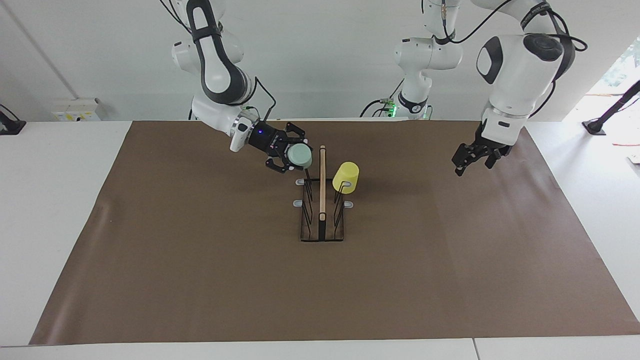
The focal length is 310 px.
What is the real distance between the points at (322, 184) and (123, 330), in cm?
63.7
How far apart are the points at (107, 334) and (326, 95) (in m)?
1.587
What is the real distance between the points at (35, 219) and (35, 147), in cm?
33.4
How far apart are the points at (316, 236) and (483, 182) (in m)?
0.626
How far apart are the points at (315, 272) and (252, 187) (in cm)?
36.4
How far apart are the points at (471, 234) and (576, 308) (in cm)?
31.7
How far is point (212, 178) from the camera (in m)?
1.071
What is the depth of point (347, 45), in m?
1.659
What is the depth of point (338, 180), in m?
0.937
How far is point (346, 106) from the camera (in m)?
2.012
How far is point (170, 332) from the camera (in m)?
0.788
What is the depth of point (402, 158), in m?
1.141
